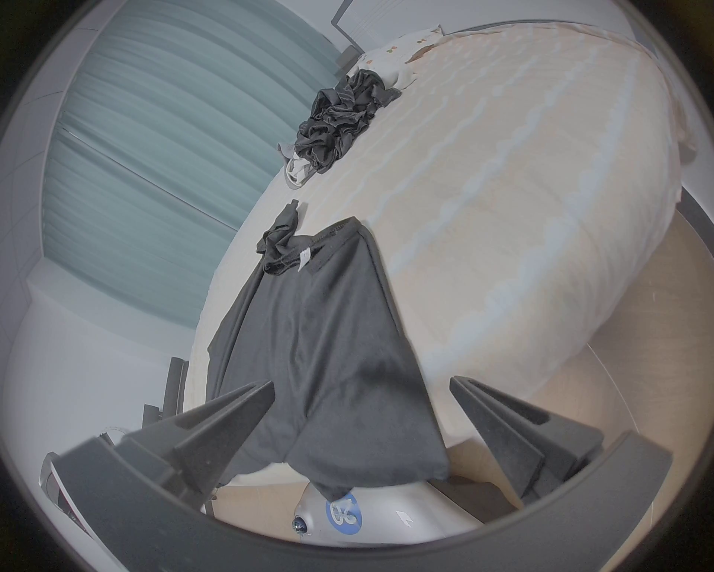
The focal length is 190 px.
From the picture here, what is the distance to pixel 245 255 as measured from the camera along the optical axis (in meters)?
0.623

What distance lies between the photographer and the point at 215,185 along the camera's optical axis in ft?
4.092

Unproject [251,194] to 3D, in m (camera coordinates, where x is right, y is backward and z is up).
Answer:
(-0.884, -1.417, 0.779)

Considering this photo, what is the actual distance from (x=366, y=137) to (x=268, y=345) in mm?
417

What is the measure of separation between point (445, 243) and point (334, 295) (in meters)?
0.109

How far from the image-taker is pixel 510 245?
0.100 metres

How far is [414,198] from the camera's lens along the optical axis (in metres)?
0.173

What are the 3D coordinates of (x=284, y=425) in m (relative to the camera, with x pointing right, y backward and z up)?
(-0.074, -0.165, -0.143)

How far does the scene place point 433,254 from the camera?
0.137 meters

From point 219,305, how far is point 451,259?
80.3cm

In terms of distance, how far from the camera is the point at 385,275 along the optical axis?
15.6 cm

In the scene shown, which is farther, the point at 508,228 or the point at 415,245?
the point at 415,245

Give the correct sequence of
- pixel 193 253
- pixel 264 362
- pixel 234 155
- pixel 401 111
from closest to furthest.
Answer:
1. pixel 264 362
2. pixel 401 111
3. pixel 234 155
4. pixel 193 253

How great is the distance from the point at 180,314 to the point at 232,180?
1822 millimetres

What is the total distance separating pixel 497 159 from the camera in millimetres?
123

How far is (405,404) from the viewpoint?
0.107 meters

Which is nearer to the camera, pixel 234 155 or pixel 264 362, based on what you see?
pixel 264 362

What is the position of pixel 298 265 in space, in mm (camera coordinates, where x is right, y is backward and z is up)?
(-86, -279, 31)

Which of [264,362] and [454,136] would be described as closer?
[454,136]

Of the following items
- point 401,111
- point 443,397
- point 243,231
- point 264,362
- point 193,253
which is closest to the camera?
point 443,397

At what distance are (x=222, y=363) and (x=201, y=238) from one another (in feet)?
5.632

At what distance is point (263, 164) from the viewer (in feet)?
4.254

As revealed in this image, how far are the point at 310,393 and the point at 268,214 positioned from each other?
0.667m
